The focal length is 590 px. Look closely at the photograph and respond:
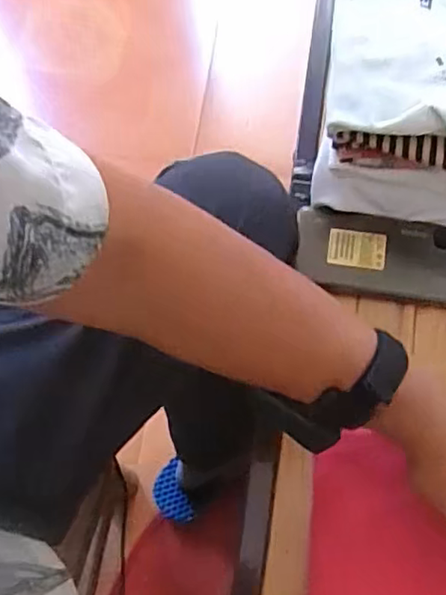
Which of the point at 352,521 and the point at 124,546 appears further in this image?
the point at 124,546

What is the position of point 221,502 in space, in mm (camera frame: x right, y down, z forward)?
(-1, 274, 760)

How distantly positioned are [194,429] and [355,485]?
23.7 centimetres

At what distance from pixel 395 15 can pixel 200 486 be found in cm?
54.8

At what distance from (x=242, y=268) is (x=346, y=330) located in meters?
0.075

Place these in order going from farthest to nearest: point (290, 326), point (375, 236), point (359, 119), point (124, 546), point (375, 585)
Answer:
point (124, 546)
point (375, 236)
point (359, 119)
point (375, 585)
point (290, 326)

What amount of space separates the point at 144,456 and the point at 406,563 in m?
0.496

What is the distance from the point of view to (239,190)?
0.509 metres

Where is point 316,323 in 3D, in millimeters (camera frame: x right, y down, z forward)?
(55, 16, 339)

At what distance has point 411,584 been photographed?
39.5 cm

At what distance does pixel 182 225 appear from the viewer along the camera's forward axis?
1.000 ft

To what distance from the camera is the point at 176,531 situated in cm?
77.3

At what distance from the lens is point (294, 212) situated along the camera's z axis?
1.728ft

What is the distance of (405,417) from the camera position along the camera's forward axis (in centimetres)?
34.9

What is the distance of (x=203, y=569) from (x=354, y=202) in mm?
518

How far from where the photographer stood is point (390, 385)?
0.335m

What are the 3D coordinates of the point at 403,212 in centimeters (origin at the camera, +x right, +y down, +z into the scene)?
(15.9, -7.2, 51.6)

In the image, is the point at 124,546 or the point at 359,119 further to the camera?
the point at 124,546

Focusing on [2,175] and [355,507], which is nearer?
[2,175]

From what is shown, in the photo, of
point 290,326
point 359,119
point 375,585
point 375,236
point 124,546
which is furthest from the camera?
point 124,546

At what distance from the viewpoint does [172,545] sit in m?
0.771

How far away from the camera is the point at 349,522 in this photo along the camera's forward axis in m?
0.415

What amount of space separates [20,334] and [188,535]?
462mm
